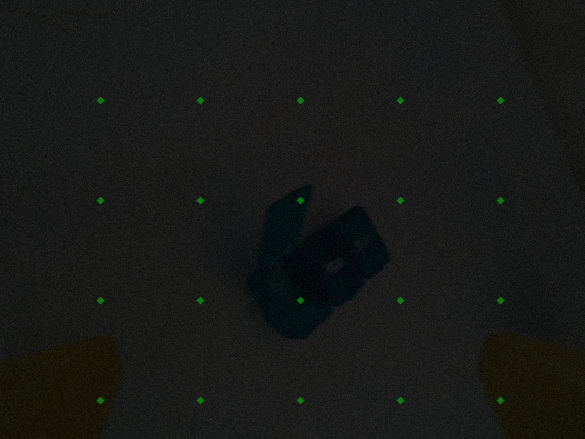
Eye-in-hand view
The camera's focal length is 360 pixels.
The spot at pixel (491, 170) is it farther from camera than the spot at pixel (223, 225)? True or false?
true
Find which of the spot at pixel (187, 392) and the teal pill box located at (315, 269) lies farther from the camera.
the teal pill box located at (315, 269)
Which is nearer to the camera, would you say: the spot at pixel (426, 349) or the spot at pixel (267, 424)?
the spot at pixel (267, 424)
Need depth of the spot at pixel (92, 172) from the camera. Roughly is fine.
~16cm
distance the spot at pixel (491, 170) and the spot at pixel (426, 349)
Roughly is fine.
~24cm
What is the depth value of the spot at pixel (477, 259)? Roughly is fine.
~32cm
